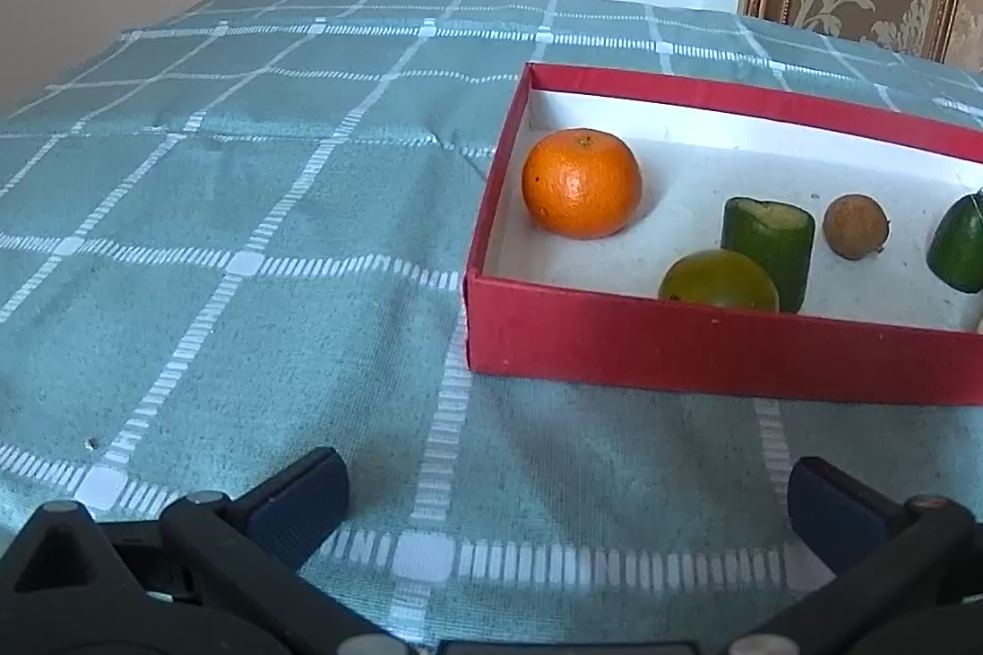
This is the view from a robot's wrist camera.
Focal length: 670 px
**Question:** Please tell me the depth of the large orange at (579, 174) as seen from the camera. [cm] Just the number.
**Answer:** 22.9

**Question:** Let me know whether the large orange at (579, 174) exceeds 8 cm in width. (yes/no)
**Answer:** No

